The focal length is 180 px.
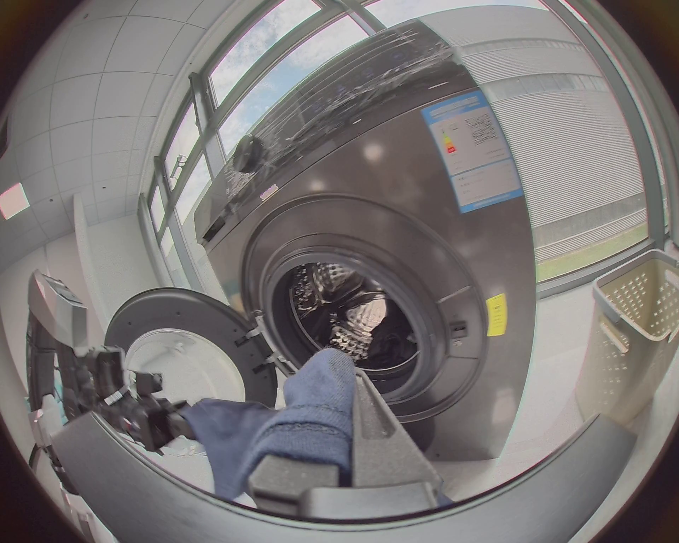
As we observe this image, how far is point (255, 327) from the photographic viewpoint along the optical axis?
0.395 meters

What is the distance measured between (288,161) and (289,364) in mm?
426

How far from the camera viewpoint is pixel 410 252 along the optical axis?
0.645 ft

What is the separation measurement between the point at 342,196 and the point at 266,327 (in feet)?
1.076

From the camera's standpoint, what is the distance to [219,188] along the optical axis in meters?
0.294

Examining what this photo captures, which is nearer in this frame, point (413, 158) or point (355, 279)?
point (413, 158)

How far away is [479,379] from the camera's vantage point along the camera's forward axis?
0.196 metres

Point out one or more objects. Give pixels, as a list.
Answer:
- blue T-shirt (297,424)

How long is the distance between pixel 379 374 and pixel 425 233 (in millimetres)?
320

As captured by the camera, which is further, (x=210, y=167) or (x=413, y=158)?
(x=210, y=167)

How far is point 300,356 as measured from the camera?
39.6 centimetres

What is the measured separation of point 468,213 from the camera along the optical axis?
0.150 metres

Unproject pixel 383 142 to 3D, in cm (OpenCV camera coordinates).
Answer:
(4.4, -13.0, 16.0)

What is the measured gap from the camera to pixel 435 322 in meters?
0.209

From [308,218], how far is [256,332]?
0.952ft

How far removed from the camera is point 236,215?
0.954 feet

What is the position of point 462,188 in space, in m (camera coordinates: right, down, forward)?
(0.115, -0.077, 0.145)

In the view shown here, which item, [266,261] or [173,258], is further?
[173,258]
